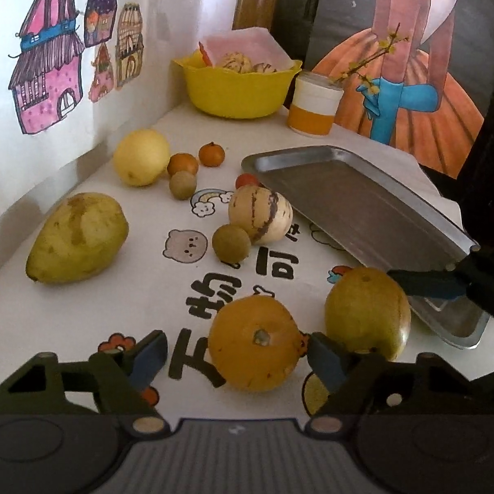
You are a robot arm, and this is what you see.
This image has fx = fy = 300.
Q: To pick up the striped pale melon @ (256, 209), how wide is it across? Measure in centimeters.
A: 4.9 cm.
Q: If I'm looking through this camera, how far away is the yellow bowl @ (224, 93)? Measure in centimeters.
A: 40.3 cm.
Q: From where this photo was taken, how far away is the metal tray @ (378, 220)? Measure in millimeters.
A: 304 mm.
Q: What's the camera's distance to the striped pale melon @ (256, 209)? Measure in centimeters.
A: 21.1 cm.
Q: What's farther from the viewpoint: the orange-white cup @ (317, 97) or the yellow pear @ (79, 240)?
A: The orange-white cup.
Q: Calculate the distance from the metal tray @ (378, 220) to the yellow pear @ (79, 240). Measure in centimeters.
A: 28.8 cm.
